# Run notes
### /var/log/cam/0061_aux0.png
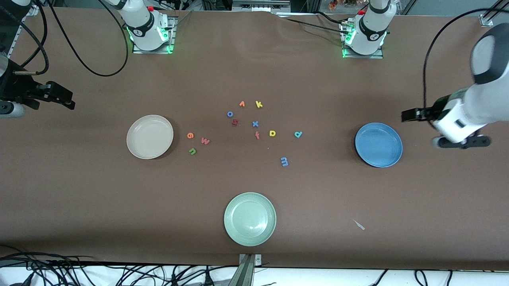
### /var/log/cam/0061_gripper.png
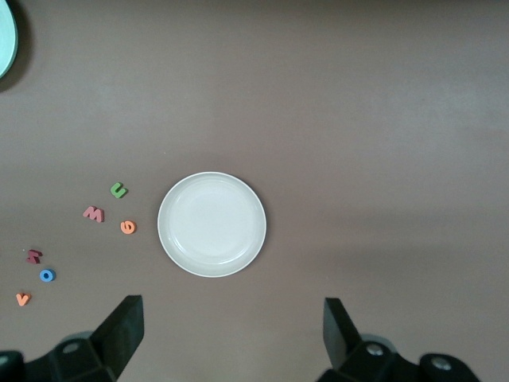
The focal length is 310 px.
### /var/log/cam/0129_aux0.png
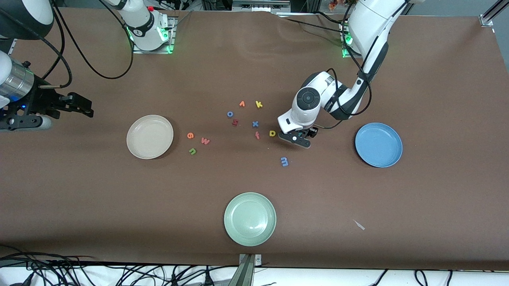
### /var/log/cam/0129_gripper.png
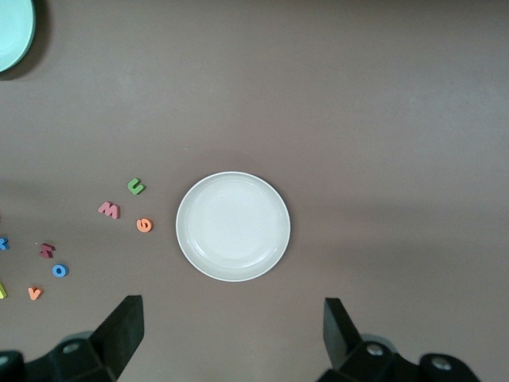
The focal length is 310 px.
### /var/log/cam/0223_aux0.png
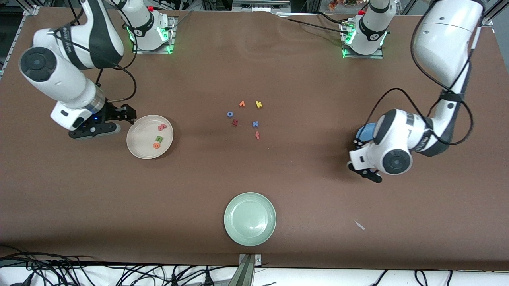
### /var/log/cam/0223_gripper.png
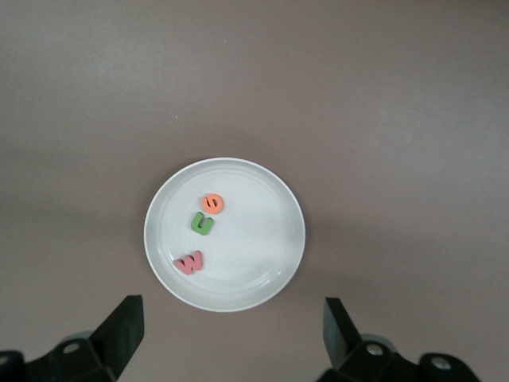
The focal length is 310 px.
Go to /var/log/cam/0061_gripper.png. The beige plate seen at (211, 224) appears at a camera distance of 58.3 centimetres.
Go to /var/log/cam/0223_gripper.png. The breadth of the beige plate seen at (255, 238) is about 20.1 centimetres.
